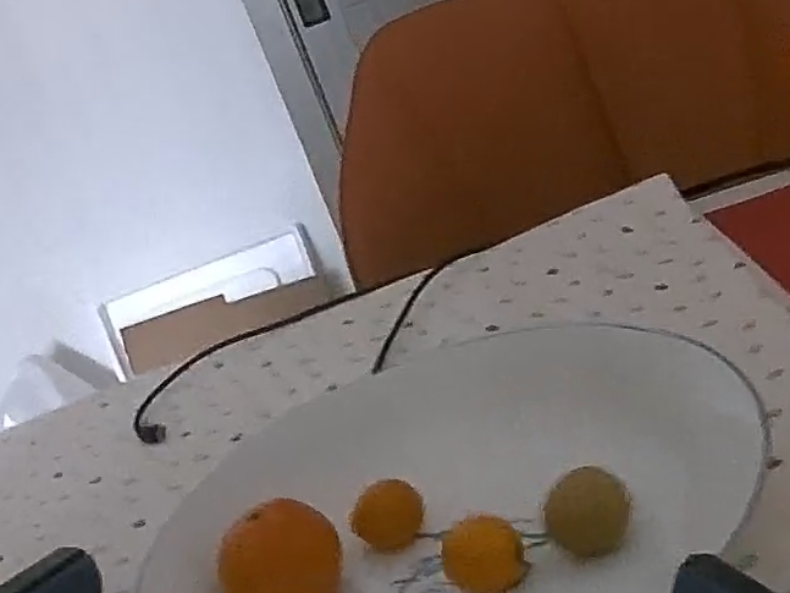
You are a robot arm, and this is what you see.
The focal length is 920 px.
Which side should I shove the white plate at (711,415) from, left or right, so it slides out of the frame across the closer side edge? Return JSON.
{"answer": "left"}
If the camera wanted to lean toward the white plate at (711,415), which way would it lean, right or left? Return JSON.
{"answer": "right"}
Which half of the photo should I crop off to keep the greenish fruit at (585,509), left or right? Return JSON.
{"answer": "left"}
